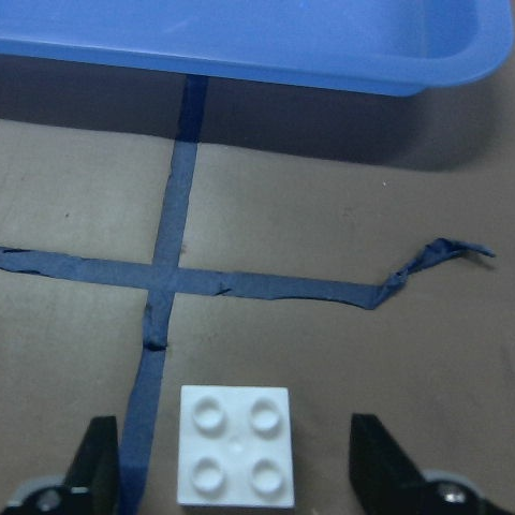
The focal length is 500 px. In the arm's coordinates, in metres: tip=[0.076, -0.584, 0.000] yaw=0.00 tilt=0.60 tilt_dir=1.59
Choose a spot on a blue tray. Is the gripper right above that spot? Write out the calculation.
Blue tray: at (421, 40)
Spot straight below the gripper: (233, 440)
Error right in the image ≈ 0.097 m
Error up in the image ≈ 0.175 m
Image right, in the arm's axes = (cos(yaw), sin(yaw)) = (cos(0.00), sin(0.00)) = (1.000, 0.000)
Image up, in the arm's axes = (-sin(yaw), cos(yaw)) = (0.000, 1.000)
Move = error right × image right + error up × image up = 0.097 × (1.000, 0.000) + 0.175 × (0.000, 1.000) = (0.097, 0.175) m
Target = tip + move = (0.076, -0.584) + (0.097, 0.175) = (0.173, -0.409) m
Distance to move = √(0.097² + 0.175²) = 0.200 m
Lined up (within 0.02 m)? 0.200 ≥ 0.02, so no
